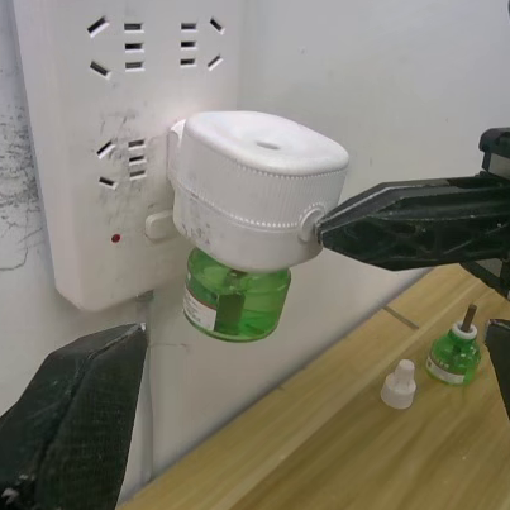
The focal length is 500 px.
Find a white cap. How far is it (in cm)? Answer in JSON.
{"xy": [399, 387], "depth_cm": 41.4}
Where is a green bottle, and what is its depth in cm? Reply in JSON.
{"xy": [233, 305], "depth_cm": 17.7}
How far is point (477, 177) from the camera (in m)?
0.177
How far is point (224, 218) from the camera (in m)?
0.155
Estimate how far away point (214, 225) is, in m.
0.158
